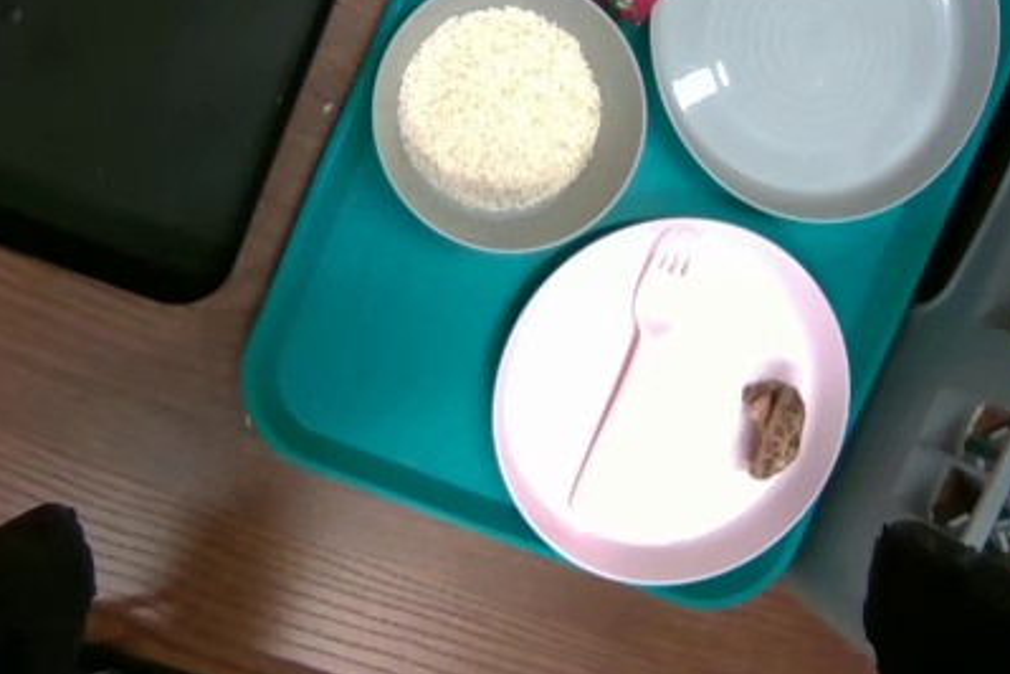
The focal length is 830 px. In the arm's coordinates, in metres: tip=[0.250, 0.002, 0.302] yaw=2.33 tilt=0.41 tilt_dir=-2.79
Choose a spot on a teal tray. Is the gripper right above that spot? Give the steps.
Teal tray: at (391, 305)
Going straight down, the gripper lands at: (370, 277)
Error right in the image: about 0.010 m
Error up in the image: about -0.014 m
Image right, in the arm's axes = (cos(yaw), sin(yaw)) = (cos(2.33), sin(2.33)) = (-0.688, 0.725)
Image up, in the arm's axes = (-sin(yaw), cos(yaw)) = (-0.725, -0.688)
Move = error right * image right + error up * image up = 0.010 * (-0.688, 0.725) + (-0.014) * (-0.725, -0.688) = (0.003, 0.017) m
Goal = tip + move = (0.250, 0.002) + (0.003, 0.017) = (0.253, 0.019) m
Distance to move = sqrt(0.003^2 + 0.017^2) = 0.017 m
Lined up (within 0.02 m)? 0.017 < 0.02, so yes
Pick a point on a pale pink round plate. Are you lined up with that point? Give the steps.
Pale pink round plate: at (672, 515)
Going straight down, the gripper lands at: (370, 277)
Error right in the image: about 0.156 m
Error up in the image: about -0.126 m
Image right, in the arm's axes = (cos(yaw), sin(yaw)) = (cos(2.33), sin(2.33)) = (-0.688, 0.725)
Image up, in the arm's axes = (-sin(yaw), cos(yaw)) = (-0.725, -0.688)
Move = error right * image right + error up * image up = 0.156 * (-0.688, 0.725) + (-0.126) * (-0.725, -0.688) = (-0.016, 0.200) m
Goal = tip + move = (0.250, 0.002) + (-0.016, 0.200) = (0.234, 0.202) m
Distance to move = sqrt((-0.016)^2 + 0.200^2) = 0.201 m
Lined up (within 0.02 m)? 0.201 >= 0.02, so no
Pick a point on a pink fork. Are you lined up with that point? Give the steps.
Pink fork: at (656, 300)
Going straight down, the gripper lands at: (370, 277)
Error right in the image: about 0.143 m
Error up in the image: about -0.012 m
Image right, in the arm's axes = (cos(yaw), sin(yaw)) = (cos(2.33), sin(2.33)) = (-0.688, 0.725)
Image up, in the arm's axes = (-sin(yaw), cos(yaw)) = (-0.725, -0.688)
Move = error right * image right + error up * image up = 0.143 * (-0.688, 0.725) + (-0.012) * (-0.725, -0.688) = (-0.090, 0.112) m
Goal = tip + move = (0.250, 0.002) + (-0.090, 0.112) = (0.160, 0.114) m
Distance to move = sqrt((-0.090)^2 + 0.112^2) = 0.144 m
Lined up (within 0.02 m)? 0.144 >= 0.02, so no
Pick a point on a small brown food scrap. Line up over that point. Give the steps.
Small brown food scrap: at (773, 406)
Going straight down, the gripper lands at: (370, 277)
Error right in the image: about 0.205 m
Error up in the image: about -0.067 m
Image right, in the arm's axes = (cos(yaw), sin(yaw)) = (cos(2.33), sin(2.33)) = (-0.688, 0.725)
Image up, in the arm's axes = (-sin(yaw), cos(yaw)) = (-0.725, -0.688)
Move = error right * image right + error up * image up = 0.205 * (-0.688, 0.725) + (-0.067) * (-0.725, -0.688) = (-0.092, 0.195) m
Goal = tip + move = (0.250, 0.002) + (-0.092, 0.195) = (0.158, 0.197) m
Distance to move = sqrt((-0.092)^2 + 0.195^2) = 0.216 m
Lined up to begin with (within 0.02 m)? 0.216 >= 0.02, so no
